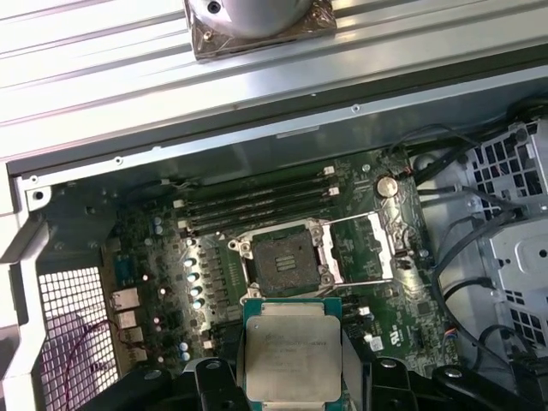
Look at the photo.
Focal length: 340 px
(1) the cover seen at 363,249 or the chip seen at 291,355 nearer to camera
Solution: chip
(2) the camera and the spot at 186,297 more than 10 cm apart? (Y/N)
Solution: Y
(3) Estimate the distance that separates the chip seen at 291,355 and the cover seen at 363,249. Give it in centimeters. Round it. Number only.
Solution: 20
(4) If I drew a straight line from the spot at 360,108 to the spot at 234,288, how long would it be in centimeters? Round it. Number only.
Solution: 21
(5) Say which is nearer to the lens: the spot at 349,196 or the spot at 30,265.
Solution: spot at 30,265
